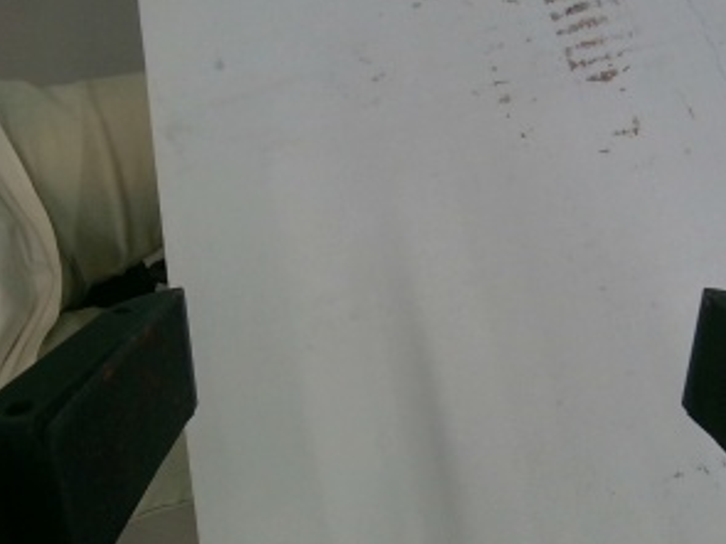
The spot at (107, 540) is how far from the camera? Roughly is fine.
approximately 7 centimetres
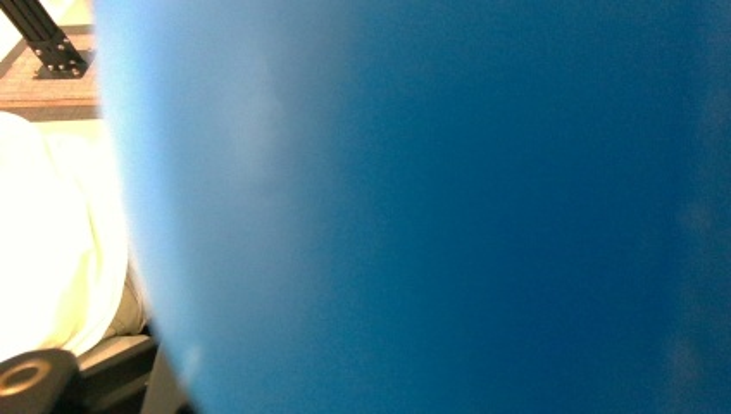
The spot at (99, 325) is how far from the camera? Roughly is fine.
approximately 25 centimetres
